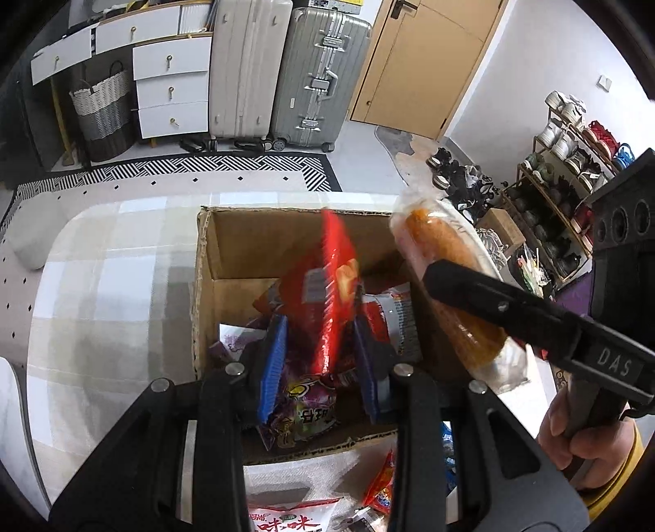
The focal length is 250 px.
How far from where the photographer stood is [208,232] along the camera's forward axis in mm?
181

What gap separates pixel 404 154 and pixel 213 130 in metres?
1.318

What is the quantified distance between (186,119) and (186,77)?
0.239 meters

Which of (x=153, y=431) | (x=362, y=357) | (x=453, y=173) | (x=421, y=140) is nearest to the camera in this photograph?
(x=153, y=431)

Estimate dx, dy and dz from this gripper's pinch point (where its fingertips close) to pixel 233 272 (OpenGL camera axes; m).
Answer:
(-0.084, 0.021, -0.104)

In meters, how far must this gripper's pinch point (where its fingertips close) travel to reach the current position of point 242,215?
0.104

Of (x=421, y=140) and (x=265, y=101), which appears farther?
(x=421, y=140)

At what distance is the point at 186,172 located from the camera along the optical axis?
1.033m

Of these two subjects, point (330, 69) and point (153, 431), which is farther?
point (330, 69)

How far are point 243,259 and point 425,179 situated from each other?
162.0cm

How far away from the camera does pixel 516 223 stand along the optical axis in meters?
1.295

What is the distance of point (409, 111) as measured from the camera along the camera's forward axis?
6.116 ft

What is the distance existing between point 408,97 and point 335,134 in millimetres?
1105

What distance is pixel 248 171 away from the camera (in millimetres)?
1125

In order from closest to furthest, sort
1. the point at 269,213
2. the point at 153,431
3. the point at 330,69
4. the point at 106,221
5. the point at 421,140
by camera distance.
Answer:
the point at 153,431 < the point at 269,213 < the point at 106,221 < the point at 330,69 < the point at 421,140

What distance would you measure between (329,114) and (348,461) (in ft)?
4.300

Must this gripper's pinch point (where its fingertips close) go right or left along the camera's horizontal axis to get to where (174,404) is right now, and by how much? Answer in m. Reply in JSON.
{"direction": "left", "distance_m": 0.045}

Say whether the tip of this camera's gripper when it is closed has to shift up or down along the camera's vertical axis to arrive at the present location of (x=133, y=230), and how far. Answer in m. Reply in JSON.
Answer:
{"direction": "up", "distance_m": 0.070}

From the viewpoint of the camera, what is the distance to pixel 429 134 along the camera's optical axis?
213.0 cm

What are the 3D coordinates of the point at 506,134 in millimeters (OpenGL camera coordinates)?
(1600, 1066, -1517)

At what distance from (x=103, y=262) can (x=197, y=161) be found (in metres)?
1.068

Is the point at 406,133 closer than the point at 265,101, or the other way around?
the point at 265,101

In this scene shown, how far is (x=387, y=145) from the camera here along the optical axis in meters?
1.695

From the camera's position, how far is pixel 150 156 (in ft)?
3.443

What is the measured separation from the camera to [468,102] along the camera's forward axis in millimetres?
1826

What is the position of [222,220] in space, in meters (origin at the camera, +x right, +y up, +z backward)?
(-0.075, 0.029, -0.182)

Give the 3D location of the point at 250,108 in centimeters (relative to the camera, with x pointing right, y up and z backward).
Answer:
(-33.2, 72.0, -102.2)
